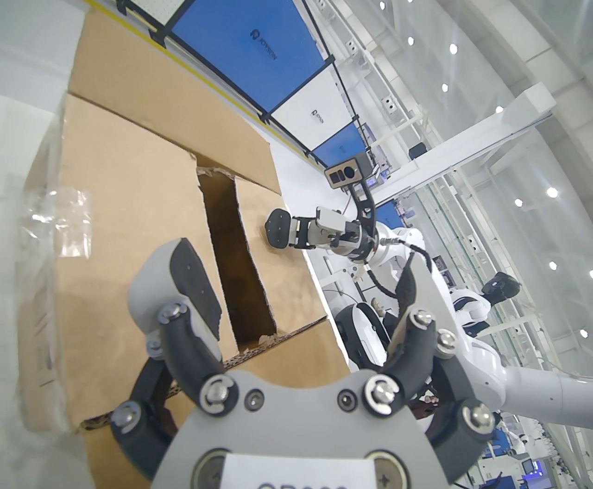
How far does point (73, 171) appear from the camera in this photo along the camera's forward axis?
14.1 cm

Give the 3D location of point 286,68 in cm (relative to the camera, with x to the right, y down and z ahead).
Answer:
(-18.6, -204.8, 248.3)

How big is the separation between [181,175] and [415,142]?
9.42 metres

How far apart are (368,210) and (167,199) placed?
26.9 cm

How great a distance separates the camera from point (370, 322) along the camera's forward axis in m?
2.00

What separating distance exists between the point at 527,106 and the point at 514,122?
61.0cm

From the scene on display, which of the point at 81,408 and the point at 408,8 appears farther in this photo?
the point at 408,8

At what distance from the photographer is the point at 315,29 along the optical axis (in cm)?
220.4

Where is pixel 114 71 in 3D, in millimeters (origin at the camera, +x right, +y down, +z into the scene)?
(-179, -165, 193)

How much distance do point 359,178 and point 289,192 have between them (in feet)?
8.35

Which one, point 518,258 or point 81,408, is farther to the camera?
point 518,258

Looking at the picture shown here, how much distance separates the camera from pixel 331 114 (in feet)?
11.50

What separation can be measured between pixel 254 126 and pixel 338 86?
1.38 metres

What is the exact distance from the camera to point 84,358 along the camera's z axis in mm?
108

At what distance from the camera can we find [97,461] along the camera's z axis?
0.09 metres

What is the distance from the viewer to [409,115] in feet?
25.34

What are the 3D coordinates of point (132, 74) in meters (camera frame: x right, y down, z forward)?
(-0.174, -0.174, 0.210)

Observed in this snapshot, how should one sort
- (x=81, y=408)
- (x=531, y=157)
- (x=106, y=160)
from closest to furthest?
(x=81, y=408)
(x=106, y=160)
(x=531, y=157)

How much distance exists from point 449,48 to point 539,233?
7246 mm

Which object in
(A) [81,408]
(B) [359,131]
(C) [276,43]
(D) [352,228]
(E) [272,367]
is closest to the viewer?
(A) [81,408]

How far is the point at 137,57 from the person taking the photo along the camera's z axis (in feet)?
0.73

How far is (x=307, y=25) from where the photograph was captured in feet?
6.94

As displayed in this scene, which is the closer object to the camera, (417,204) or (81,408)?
(81,408)
